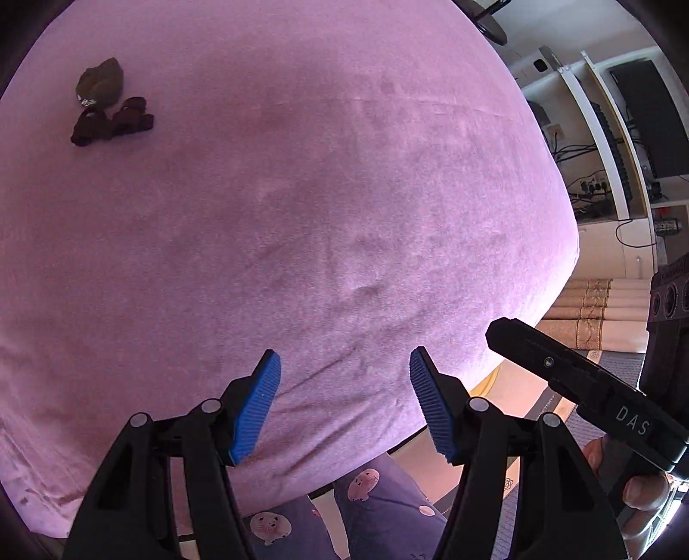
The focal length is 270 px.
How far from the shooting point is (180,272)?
0.596ft

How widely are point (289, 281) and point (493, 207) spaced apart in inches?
10.30

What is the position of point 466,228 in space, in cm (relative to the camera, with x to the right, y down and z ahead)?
(13.5, -6.6, 27.0)

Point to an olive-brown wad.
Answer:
(100,82)

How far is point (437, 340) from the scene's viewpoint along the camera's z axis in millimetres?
253

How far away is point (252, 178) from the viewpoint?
199 millimetres

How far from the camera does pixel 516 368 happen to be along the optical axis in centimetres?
84.0

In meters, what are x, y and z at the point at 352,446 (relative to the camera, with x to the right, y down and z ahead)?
(0.006, 0.155, 0.228)

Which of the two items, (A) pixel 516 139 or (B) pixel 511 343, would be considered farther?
(A) pixel 516 139

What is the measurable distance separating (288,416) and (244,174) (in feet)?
0.69

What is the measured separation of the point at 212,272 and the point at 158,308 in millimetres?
56

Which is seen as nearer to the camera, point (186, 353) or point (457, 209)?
point (186, 353)

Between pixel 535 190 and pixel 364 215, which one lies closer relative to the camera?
pixel 364 215

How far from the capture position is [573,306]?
74.4 cm

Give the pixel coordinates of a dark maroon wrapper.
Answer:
[117,121]

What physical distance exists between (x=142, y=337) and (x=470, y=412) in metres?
0.23

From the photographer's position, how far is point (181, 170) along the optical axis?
178mm

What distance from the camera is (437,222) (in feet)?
0.84

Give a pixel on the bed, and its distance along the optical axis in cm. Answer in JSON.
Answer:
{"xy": [344, 194], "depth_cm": 22.5}

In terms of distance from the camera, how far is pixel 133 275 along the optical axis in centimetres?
16.7
